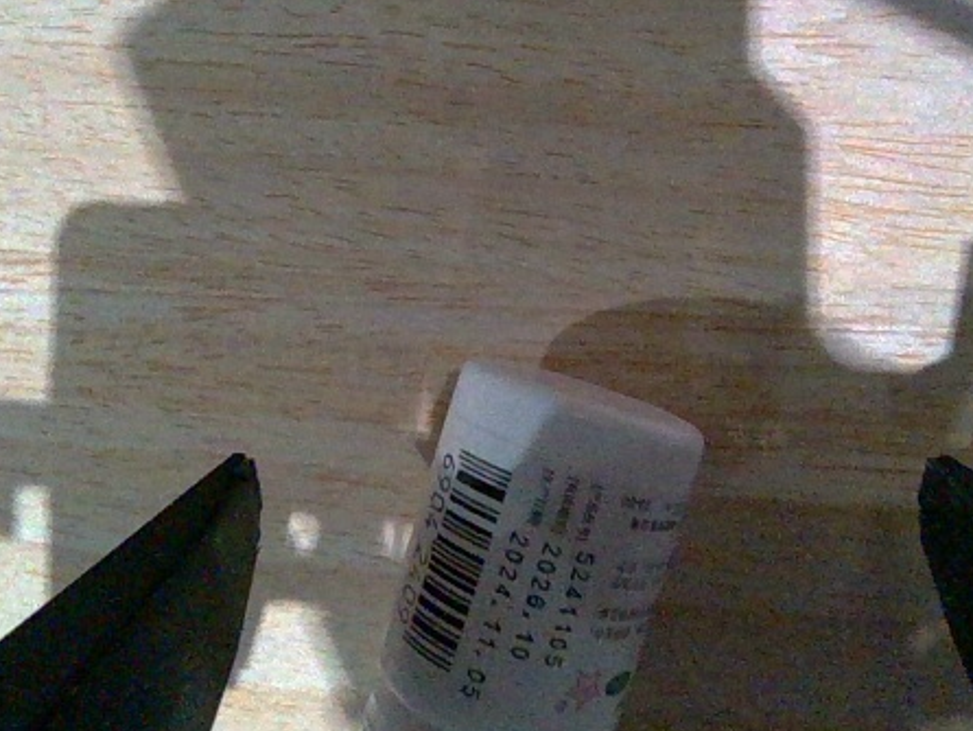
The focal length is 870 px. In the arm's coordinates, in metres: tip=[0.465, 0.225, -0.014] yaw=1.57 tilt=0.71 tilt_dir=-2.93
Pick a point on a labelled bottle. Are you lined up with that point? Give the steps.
Labelled bottle: at (534, 570)
Spot straight below the gripper: (582, 490)
Gap right in the picture ~ -0.004 m
Gap up in the picture ~ -0.008 m
Picture right, in the arm's axes = (cos(yaw), sin(yaw)) = (cos(1.57), sin(1.57)) = (0.001, 1.000)
Picture up, in the arm's axes = (-sin(yaw), cos(yaw)) = (-1.000, 0.001)
Move = gap right * picture right + gap up * picture up = -0.004 * (0.001, 1.000) + (-0.008) * (-1.000, 0.001) = (0.008, -0.004) m
Goal = tip + move = (0.465, 0.225) + (0.008, -0.004) = (0.473, 0.221) m
Length of the move = sqrt(0.008**2 + (-0.004)**2) = 0.009 m
Lined up (within 0.02 m)? 0.009 < 0.02, so yes
